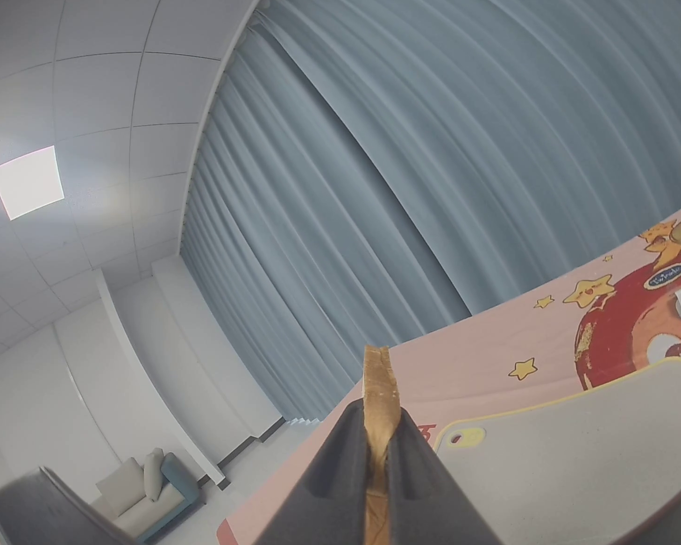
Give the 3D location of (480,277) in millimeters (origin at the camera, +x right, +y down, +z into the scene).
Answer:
(568, 18, 886)

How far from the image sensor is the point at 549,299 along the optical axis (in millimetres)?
305

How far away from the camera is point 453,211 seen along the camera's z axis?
0.881m

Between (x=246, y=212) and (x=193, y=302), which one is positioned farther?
(x=193, y=302)

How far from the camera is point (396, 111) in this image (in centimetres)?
86.0

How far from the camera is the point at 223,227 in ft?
7.059

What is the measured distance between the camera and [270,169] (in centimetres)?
149.6

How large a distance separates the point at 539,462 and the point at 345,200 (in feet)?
3.883

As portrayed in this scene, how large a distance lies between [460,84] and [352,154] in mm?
545

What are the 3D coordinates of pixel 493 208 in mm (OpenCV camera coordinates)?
(579, -254, 796)

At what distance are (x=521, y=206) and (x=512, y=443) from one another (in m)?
0.839

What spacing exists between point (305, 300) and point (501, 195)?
4.388 ft

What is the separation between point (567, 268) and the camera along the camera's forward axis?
64.7cm

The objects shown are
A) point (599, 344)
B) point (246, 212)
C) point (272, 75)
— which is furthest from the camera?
point (246, 212)

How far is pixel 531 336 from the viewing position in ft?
0.874

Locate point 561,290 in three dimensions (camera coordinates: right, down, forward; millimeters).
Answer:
(358, 27, 295)

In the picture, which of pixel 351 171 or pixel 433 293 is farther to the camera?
pixel 351 171

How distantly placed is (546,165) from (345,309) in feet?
3.974

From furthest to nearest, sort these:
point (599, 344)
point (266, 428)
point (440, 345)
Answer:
point (266, 428) > point (440, 345) > point (599, 344)

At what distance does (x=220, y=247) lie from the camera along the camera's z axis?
2.337 meters

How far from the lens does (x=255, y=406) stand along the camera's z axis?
2.999 meters

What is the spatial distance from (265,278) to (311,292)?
0.533 meters
